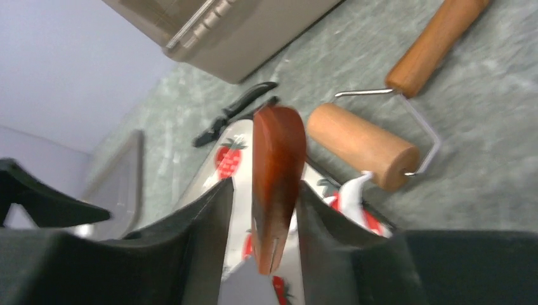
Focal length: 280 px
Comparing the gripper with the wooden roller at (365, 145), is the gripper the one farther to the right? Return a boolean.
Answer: false
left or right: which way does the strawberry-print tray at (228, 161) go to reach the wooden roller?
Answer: right
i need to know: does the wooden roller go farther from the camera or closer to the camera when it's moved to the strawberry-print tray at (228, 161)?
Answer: farther
